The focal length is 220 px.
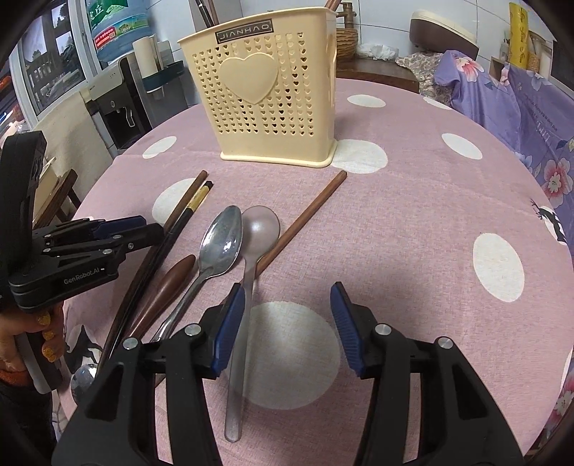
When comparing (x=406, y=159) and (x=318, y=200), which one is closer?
(x=318, y=200)

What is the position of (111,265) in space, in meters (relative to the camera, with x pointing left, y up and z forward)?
(0.110, -0.021, 0.104)

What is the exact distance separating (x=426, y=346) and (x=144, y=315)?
17.4 centimetres

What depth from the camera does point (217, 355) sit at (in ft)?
0.22

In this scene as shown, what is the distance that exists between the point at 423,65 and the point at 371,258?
87.6cm

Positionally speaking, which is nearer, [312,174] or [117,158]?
[312,174]

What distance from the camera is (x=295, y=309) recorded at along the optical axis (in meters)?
0.13

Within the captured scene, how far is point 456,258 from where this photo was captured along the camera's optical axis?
134 mm

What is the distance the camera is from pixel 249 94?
6.66 inches

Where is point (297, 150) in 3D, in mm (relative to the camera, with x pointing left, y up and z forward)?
(-9, 81, 210)

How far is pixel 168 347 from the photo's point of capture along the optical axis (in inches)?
2.45

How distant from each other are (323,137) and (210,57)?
133 millimetres

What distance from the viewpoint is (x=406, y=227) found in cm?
15.8

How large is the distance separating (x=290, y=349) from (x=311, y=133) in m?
0.18

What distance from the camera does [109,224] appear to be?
151 mm

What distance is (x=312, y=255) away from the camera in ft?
0.51
